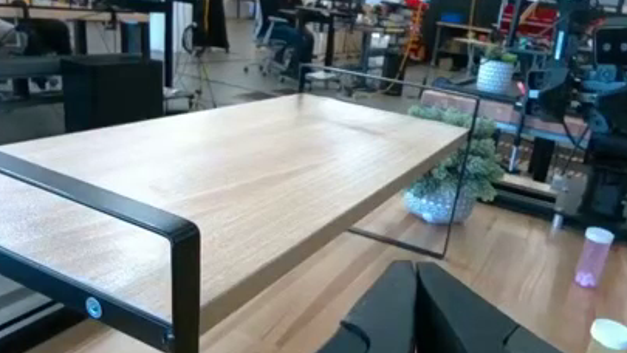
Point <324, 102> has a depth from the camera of 0.540m.
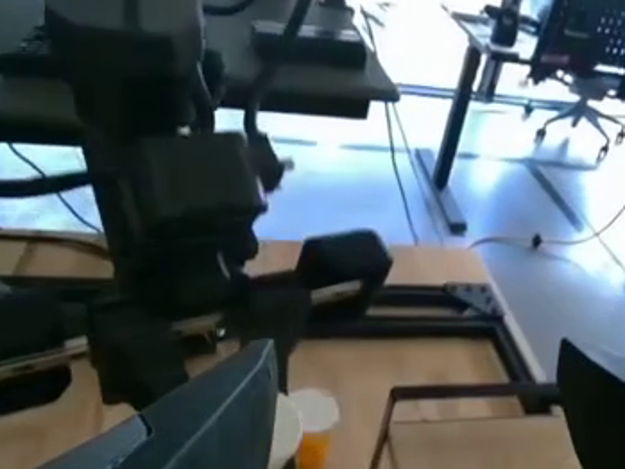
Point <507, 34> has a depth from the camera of 2.317m.
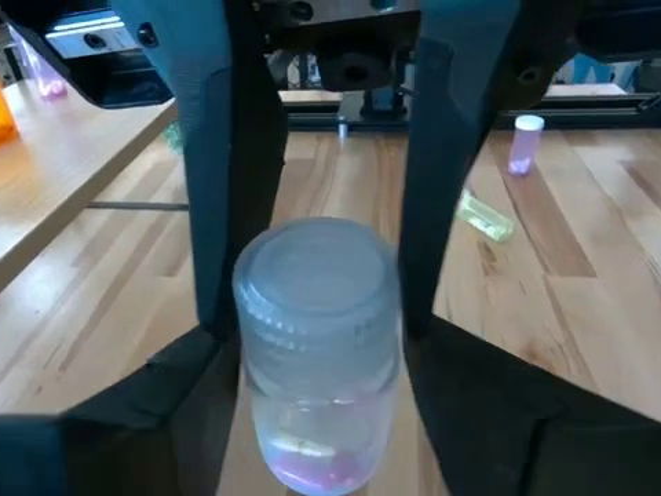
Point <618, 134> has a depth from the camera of 0.603m.
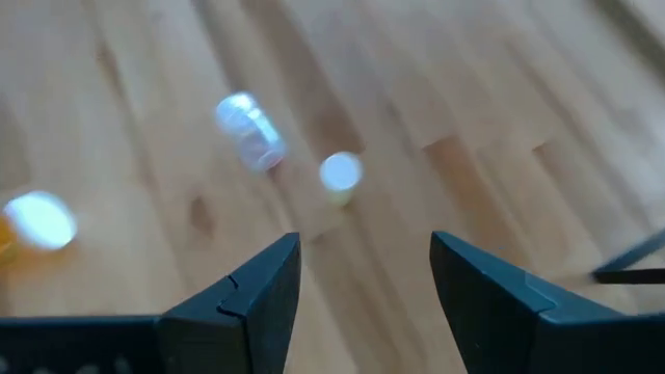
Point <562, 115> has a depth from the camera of 0.317m.
